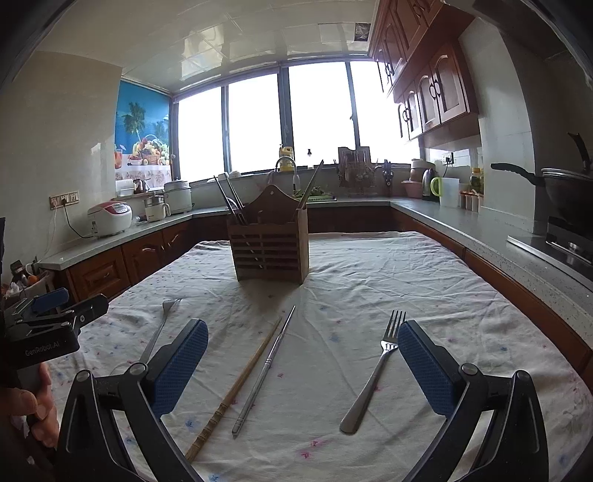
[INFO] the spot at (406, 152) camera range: 188 centimeters
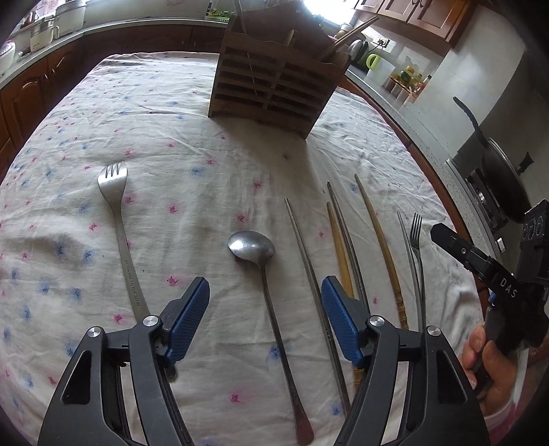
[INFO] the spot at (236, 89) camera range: 21 centimeters
